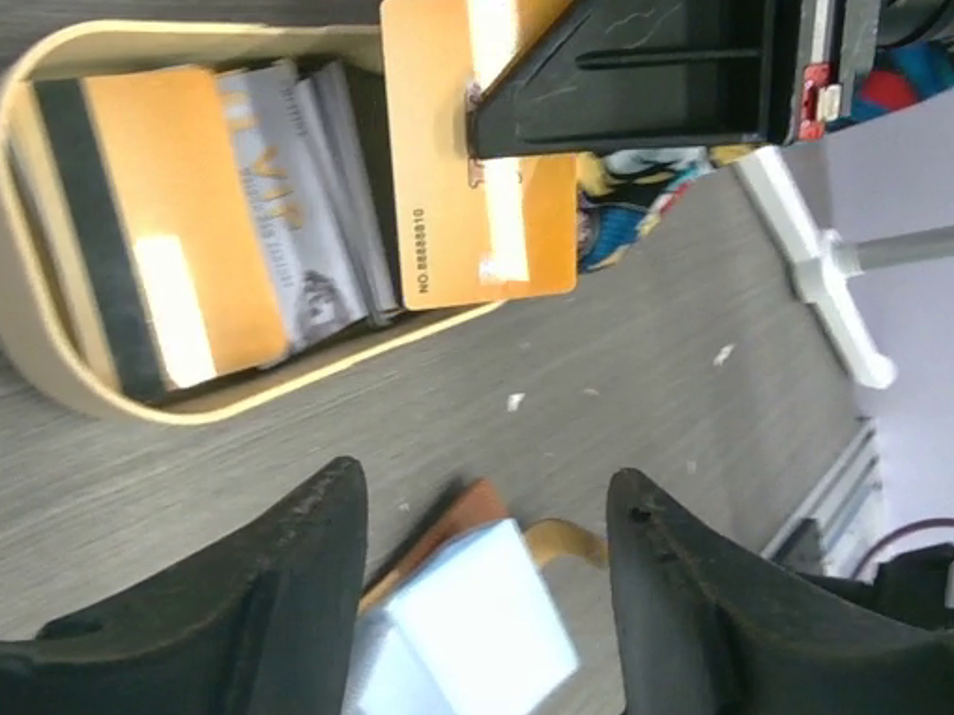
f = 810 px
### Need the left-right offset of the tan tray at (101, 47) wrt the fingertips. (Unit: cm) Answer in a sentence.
In the left-right direction, the tan tray at (101, 47) is displaced from the claw by 9.6 cm left.

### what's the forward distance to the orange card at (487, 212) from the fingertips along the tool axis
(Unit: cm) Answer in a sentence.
Along the gripper's pointing direction, the orange card at (487, 212) lies ahead of the fingertips by 10.4 cm.

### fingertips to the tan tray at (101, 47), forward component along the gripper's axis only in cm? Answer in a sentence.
Along the tool axis, the tan tray at (101, 47) sits beyond the tool tip by 11.0 cm.

